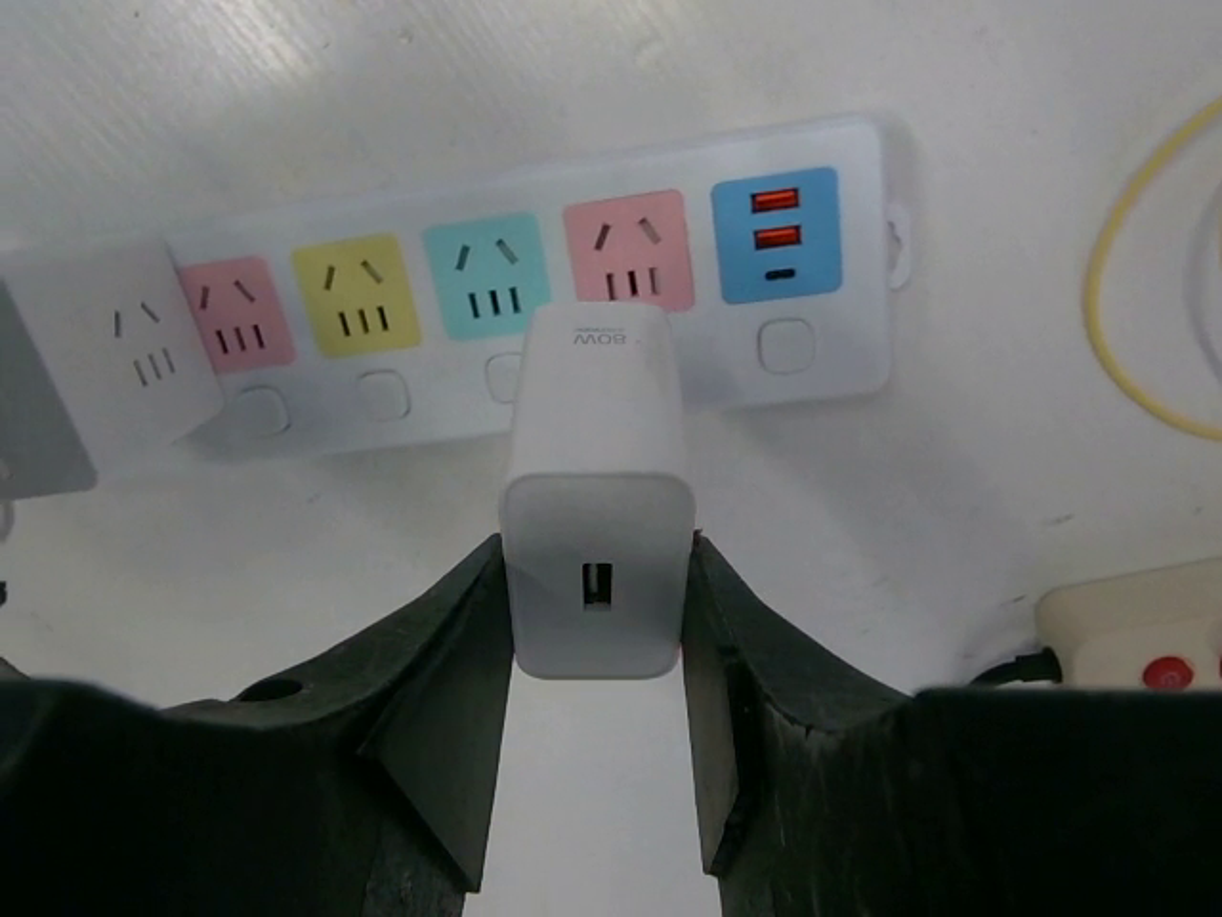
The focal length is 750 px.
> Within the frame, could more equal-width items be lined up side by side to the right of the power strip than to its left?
no
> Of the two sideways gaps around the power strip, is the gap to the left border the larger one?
yes
